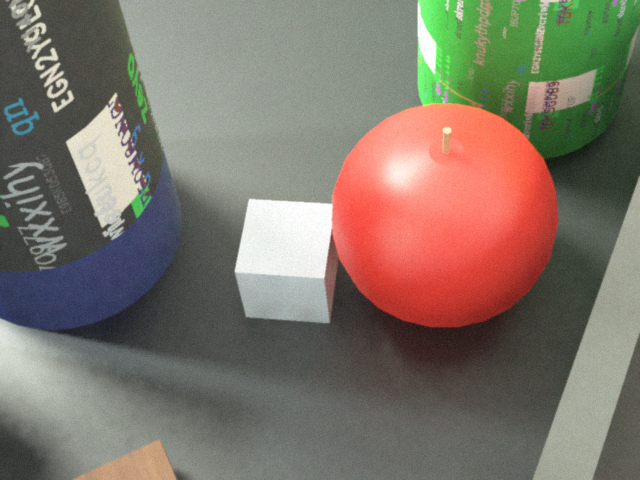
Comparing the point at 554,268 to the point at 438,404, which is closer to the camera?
the point at 438,404

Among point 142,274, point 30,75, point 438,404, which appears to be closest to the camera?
point 30,75

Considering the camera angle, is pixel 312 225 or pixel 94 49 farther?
pixel 312 225

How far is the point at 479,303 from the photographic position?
34.3 cm

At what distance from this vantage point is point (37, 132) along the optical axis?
310 mm

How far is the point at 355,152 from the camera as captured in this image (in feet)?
1.171

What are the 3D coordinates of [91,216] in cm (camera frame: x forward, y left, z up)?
(35.0, 7.5, 0.8)

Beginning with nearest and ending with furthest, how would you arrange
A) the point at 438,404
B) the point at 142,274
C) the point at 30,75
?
the point at 30,75
the point at 438,404
the point at 142,274

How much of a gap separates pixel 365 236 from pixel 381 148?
0.097 ft

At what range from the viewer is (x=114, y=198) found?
0.353 metres

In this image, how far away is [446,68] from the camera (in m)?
0.394

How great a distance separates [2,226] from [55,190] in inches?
0.89

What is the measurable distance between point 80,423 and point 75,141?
106mm

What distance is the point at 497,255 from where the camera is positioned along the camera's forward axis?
334 millimetres

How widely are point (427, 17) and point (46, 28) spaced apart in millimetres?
154

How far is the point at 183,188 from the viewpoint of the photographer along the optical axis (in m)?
0.426

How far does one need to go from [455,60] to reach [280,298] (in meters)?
0.107

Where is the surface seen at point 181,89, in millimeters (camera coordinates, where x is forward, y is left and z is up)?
(456, 59, 64)

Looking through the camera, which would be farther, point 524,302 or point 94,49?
point 524,302

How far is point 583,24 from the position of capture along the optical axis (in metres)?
0.357

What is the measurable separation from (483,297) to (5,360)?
175 millimetres

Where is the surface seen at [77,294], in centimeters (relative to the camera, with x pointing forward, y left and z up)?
(37.7, 8.6, -1.9)

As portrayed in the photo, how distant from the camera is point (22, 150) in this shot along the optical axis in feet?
1.025
